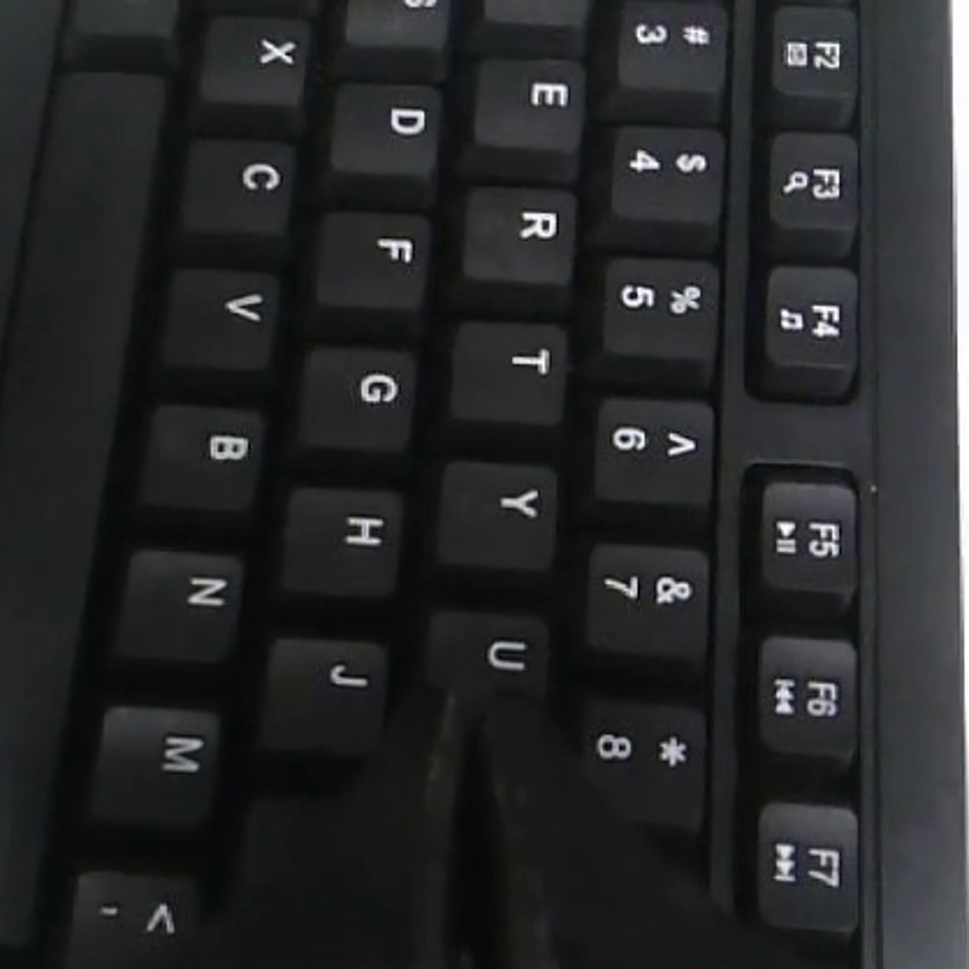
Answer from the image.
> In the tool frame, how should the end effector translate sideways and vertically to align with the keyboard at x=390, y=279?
Left: 0.009 meters, up: 0.050 meters.
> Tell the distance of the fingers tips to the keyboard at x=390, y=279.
About 0.072 meters.
